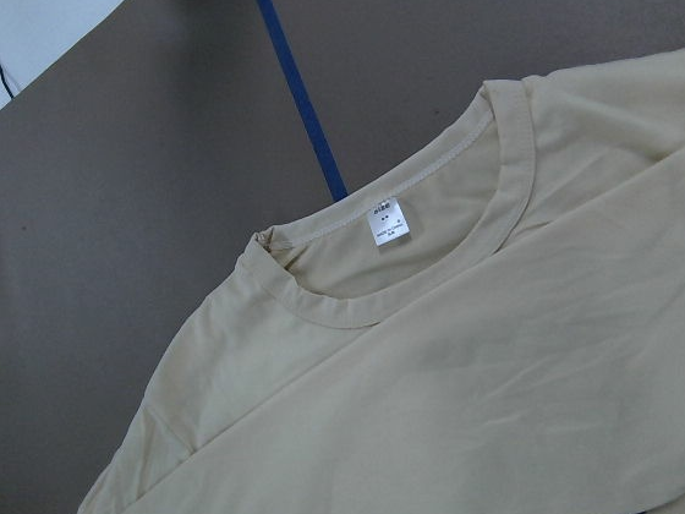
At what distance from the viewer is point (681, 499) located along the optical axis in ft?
0.827

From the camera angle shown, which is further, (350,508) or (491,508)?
(350,508)

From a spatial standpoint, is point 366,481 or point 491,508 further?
point 366,481

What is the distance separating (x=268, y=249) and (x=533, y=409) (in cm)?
18.7

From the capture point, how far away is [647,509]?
25.7cm

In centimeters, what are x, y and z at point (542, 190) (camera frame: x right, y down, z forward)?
(10.5, -3.5, 29.6)

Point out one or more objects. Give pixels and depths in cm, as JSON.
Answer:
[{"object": "collar", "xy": [388, 282], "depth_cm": 33.1}]

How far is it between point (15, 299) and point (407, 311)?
35.4cm

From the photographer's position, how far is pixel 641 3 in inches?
11.15

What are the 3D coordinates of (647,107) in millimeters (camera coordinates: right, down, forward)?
(149, -73, 274)

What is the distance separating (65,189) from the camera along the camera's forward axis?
18.39 inches

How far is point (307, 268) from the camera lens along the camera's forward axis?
0.357 metres

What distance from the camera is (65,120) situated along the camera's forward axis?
0.474 m

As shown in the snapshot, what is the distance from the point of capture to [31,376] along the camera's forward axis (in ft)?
1.531

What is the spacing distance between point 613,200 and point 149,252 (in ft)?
1.023

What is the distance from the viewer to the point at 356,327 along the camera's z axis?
0.337 metres

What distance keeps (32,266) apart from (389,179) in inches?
12.78

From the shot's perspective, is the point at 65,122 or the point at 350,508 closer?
the point at 350,508
